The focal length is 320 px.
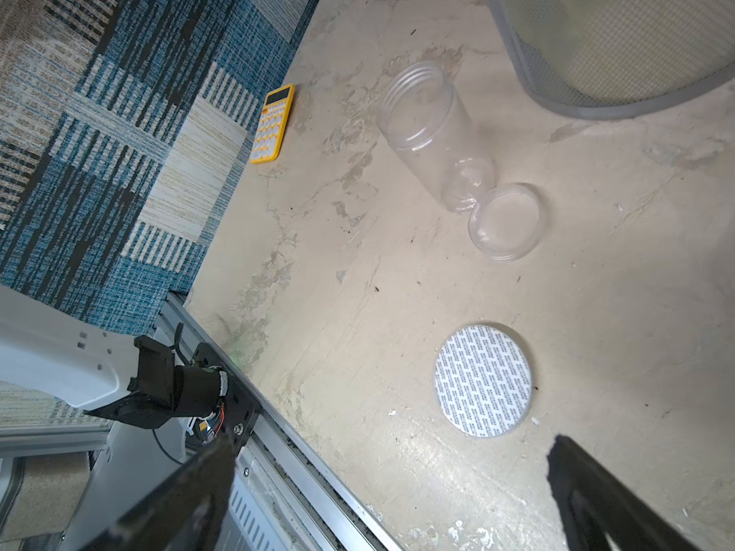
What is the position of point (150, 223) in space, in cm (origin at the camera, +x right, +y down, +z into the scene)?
(-42.1, -9.4, 66.7)

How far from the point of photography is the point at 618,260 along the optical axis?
0.752 feet

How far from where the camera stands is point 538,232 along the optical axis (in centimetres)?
26.5

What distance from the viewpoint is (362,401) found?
33.9 centimetres

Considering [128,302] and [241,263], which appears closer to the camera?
[241,263]

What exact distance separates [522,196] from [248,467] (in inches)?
16.94

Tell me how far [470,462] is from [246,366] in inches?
13.42

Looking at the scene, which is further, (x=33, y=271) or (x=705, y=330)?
(x=33, y=271)

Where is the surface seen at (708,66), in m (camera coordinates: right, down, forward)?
(0.258, -0.148, 0.223)

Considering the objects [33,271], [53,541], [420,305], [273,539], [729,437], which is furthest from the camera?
[53,541]

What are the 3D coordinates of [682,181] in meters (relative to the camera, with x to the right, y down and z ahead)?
(0.231, -0.064, 0.217)

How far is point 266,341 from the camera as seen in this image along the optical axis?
0.47 m

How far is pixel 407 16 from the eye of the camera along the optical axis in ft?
1.56

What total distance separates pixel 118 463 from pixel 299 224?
545 millimetres

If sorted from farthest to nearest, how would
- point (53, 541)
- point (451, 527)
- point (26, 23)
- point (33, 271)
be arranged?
point (53, 541)
point (33, 271)
point (26, 23)
point (451, 527)

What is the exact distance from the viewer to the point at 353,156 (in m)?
0.46

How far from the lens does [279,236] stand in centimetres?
52.2

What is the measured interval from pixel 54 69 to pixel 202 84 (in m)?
0.21

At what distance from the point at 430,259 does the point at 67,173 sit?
0.62 meters

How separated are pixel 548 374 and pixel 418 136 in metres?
0.20

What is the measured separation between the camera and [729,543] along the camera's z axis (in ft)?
0.53

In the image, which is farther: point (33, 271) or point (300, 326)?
point (33, 271)

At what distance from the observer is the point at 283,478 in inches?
15.19
